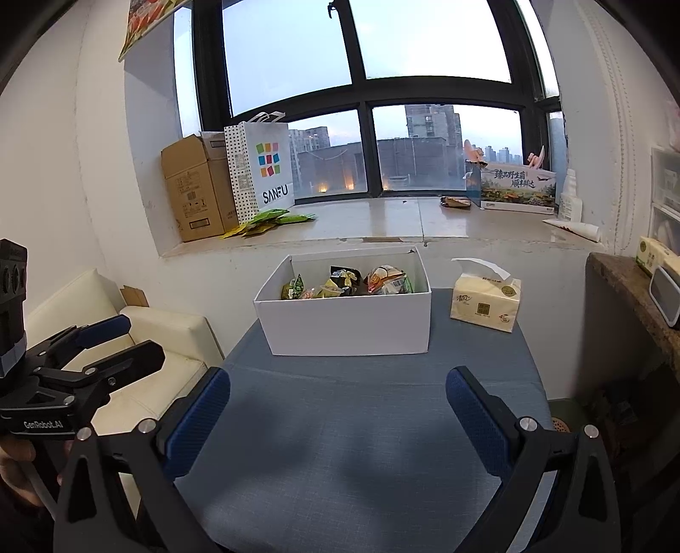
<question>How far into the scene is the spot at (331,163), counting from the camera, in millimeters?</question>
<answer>1074 millimeters</answer>
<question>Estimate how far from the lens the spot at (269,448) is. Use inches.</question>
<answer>12.1 inches</answer>
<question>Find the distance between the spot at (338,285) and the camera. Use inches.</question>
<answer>21.4 inches</answer>
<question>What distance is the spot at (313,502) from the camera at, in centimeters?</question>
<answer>23.5 centimeters</answer>
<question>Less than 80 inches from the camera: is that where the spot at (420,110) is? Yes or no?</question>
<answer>yes</answer>
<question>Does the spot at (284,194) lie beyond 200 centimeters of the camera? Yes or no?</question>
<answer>no</answer>
